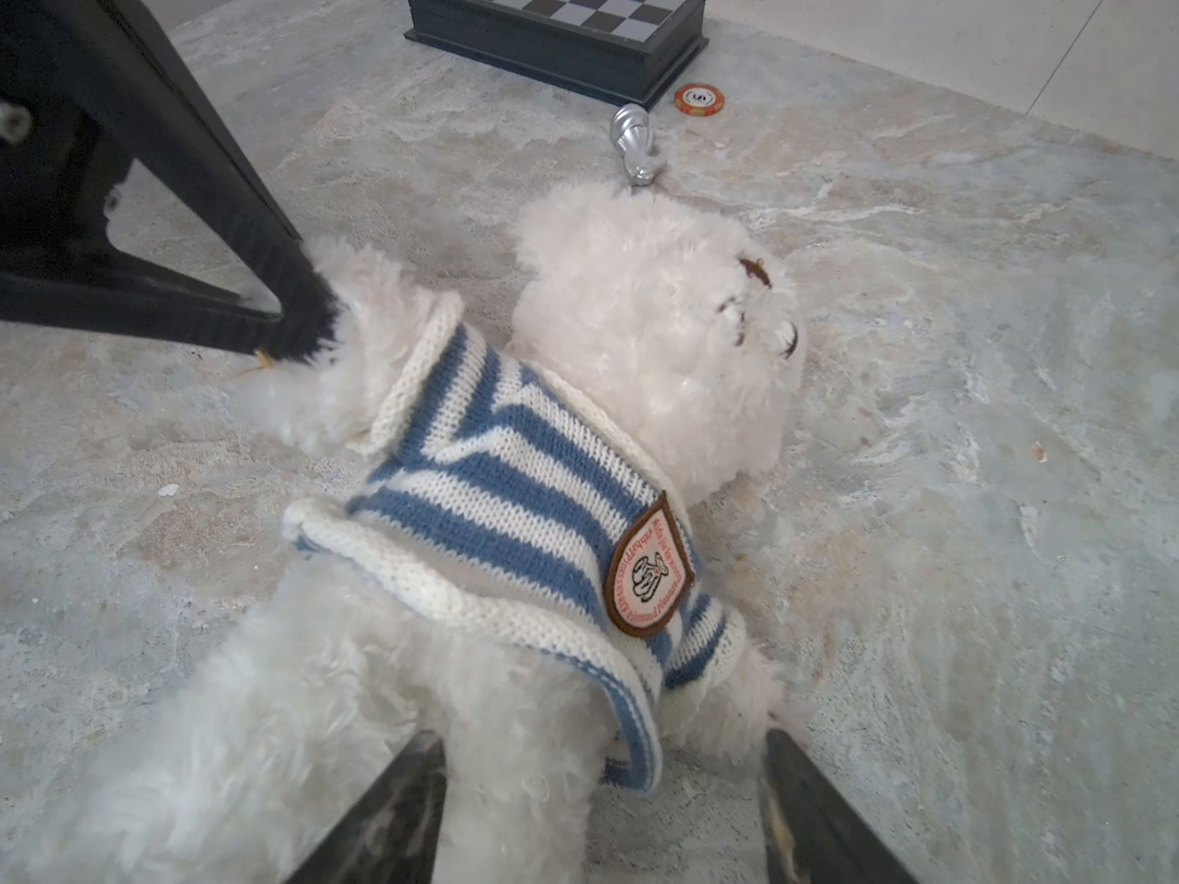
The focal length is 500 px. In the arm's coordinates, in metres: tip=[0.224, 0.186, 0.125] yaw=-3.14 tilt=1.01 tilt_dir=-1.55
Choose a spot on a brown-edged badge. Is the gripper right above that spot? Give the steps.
Brown-edged badge: pixel (648, 573)
Where the gripper would land: (586, 767)
Error right in the picture ~ 0.018 m
Error up in the picture ~ 0.047 m
Picture right, in the arm's axes = (cos(yaw), sin(yaw)) = (cos(-3.14), sin(-3.14)) = (-1.000, -0.002)
Picture up, in the arm's axes = (-sin(yaw), cos(yaw)) = (0.002, -1.000)
Move = error right * picture right + error up * picture up = 0.018 * (-1.000, -0.002) + 0.047 * (0.002, -1.000) = (-0.018, -0.047) m
Target = tip + move = (0.224, 0.186) + (-0.018, -0.047) = (0.206, 0.139) m
Length of the move = sqrt((-0.018)**2 + (-0.047)**2) = 0.050 m
Lined up (within 0.02 m)? 0.050 >= 0.02, so no
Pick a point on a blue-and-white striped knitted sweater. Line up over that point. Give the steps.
Blue-and-white striped knitted sweater: pixel (506, 475)
Where the gripper would land: (586, 767)
Error right in the picture ~ -0.021 m
Error up in the picture ~ 0.063 m
Picture right, in the arm's axes = (cos(yaw), sin(yaw)) = (cos(-3.14), sin(-3.14)) = (-1.000, -0.002)
Picture up, in the arm's axes = (-sin(yaw), cos(yaw)) = (0.002, -1.000)
Move = error right * picture right + error up * picture up = -0.021 * (-1.000, -0.002) + 0.063 * (0.002, -1.000) = (0.021, -0.063) m
Target = tip + move = (0.224, 0.186) + (0.021, -0.063) = (0.245, 0.123) m
Length of the move = sqrt(0.021**2 + (-0.063)**2) = 0.066 m
Lined up before the move (within 0.02 m)? 0.066 >= 0.02, so no
